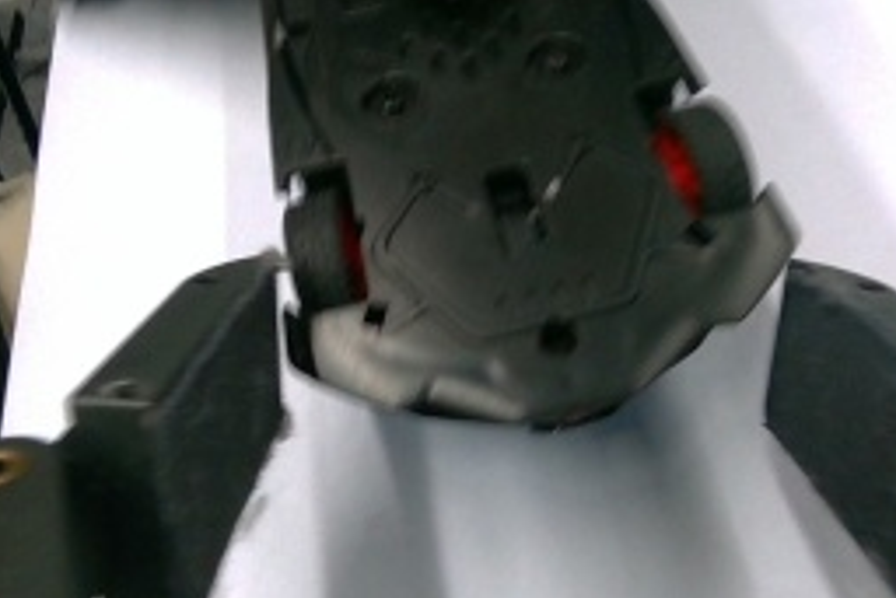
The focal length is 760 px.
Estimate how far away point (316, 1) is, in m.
0.119
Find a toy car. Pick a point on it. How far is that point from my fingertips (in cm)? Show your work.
Where the fingertips would meet: pixel (510, 292), depth ≈ 11.2 cm
Toy car: pixel (537, 232), depth ≈ 8.9 cm
Forward = object depth − fingertip depth = 8.9 − 11.2 = -2.3 cm
Right of the fingertips ≈ 0.1 cm
Down from the fingertips ≈ -0.8 cm
Total distance = √(forward² + right² + down²) = √((-2.3)² + 0.1² + (-0.8)²) = 2.4 cm
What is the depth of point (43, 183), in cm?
16.6
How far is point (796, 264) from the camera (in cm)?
9.0
